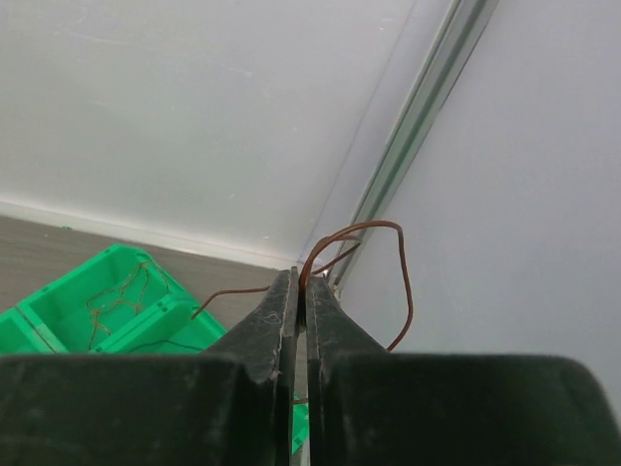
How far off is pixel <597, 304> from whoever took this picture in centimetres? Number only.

21.8

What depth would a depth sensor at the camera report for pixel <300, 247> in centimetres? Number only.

74.3

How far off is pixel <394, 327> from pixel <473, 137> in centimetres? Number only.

22.0

